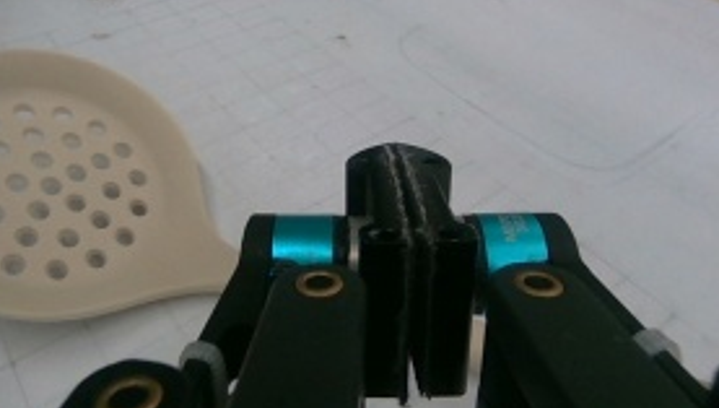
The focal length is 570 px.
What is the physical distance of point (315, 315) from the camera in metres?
0.062

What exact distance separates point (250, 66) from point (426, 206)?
233 millimetres

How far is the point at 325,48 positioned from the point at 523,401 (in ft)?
0.894

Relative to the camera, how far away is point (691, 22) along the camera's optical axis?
0.355 metres

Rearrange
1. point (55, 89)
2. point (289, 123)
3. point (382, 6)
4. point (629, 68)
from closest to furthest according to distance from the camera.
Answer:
point (55, 89)
point (289, 123)
point (629, 68)
point (382, 6)

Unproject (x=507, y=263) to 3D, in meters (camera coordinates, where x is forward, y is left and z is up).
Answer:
(0.079, -0.020, -0.008)

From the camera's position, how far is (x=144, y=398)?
5.6 centimetres

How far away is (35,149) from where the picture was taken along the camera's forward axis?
0.192 metres

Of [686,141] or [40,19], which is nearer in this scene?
[686,141]

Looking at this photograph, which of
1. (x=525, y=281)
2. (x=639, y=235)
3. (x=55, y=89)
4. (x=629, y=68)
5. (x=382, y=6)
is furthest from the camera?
(x=382, y=6)

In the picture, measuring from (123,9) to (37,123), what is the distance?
6.40 inches

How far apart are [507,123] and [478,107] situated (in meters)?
0.016

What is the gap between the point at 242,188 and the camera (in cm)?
23.2

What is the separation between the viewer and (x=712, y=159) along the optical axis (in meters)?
0.262

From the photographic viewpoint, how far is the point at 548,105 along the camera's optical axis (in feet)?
0.936

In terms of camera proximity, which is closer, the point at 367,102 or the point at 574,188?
the point at 574,188

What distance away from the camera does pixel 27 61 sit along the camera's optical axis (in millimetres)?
198

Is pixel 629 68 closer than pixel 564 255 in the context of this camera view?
No

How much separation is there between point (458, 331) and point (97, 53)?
28.3cm

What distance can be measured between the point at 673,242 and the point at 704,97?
4.56 inches

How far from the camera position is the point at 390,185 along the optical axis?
8.7 centimetres

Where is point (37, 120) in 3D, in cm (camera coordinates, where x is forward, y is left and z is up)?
(19.6, 11.6, 3.0)

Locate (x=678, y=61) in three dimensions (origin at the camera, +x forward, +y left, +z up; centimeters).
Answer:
(32.1, -18.0, 8.1)
